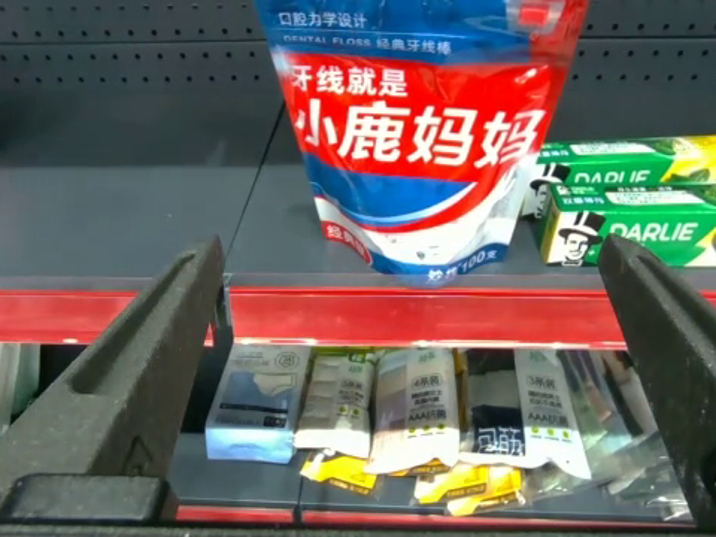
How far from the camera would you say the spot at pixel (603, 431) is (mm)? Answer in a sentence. The distance from the camera to the spot at pixel (603, 431) is 657 mm.
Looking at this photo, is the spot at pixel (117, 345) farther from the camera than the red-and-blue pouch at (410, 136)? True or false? false
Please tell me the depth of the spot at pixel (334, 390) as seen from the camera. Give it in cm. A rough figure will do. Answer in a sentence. The spot at pixel (334, 390) appears at a camera distance of 71 cm.
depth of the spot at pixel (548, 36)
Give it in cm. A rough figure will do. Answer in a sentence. In this image, the depth of the spot at pixel (548, 36) is roughly 21 cm.
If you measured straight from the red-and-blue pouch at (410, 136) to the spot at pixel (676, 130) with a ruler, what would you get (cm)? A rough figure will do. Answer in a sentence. The red-and-blue pouch at (410, 136) and the spot at pixel (676, 130) sit about 34 cm from each other.
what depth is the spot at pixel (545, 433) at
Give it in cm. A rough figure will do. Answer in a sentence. In camera coordinates, the spot at pixel (545, 433) has a depth of 60 cm.
